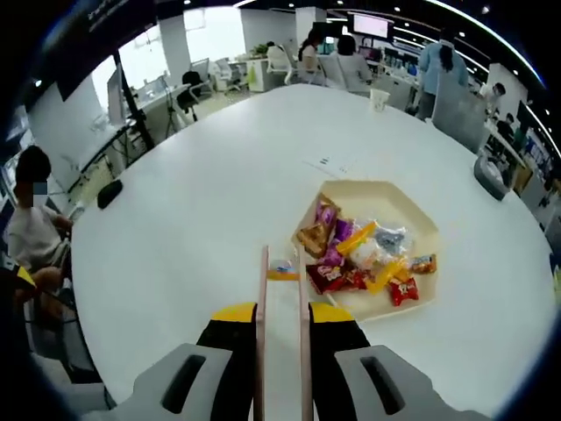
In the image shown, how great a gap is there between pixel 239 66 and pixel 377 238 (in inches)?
176.09

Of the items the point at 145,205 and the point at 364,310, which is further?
the point at 145,205

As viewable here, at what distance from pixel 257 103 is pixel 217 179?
44.5cm

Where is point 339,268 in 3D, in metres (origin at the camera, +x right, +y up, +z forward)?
(0.058, -0.054, 0.182)

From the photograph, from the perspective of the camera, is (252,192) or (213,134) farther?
(213,134)

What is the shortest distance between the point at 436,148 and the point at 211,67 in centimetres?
460.2

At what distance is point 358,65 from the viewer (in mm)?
1180

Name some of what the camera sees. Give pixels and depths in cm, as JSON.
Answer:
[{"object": "worktop", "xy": [201, 175], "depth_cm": 34.2}, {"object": "container", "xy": [399, 195], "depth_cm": 25.1}]

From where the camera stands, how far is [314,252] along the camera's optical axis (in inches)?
8.36

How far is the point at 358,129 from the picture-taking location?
43.9cm

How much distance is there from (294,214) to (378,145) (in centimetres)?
30.1

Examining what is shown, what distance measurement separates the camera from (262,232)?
0.255m

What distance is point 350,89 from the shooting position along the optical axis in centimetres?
136.2

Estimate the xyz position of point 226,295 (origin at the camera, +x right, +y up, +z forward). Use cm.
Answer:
(-6.9, -9.5, 20.3)

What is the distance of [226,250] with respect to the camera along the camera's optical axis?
0.788 feet

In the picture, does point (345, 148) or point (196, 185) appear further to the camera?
point (345, 148)

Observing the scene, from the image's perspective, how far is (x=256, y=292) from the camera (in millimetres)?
205

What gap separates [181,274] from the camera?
0.219 meters
